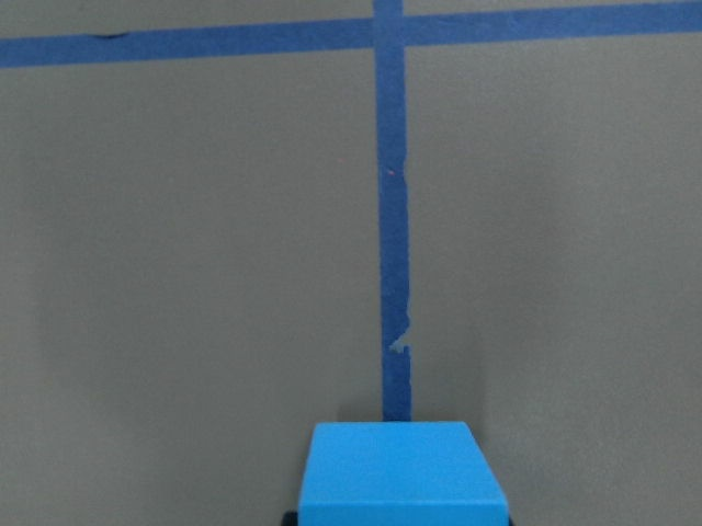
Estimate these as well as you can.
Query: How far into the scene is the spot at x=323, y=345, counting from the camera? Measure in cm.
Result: Approx. 17.4 centimeters.
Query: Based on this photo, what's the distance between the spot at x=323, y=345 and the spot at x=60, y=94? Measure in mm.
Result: Approx. 126 millimeters.
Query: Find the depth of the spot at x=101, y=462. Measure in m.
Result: Approx. 0.181 meters.
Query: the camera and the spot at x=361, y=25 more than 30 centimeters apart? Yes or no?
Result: No.
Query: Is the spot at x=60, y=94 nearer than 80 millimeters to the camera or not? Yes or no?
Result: No.
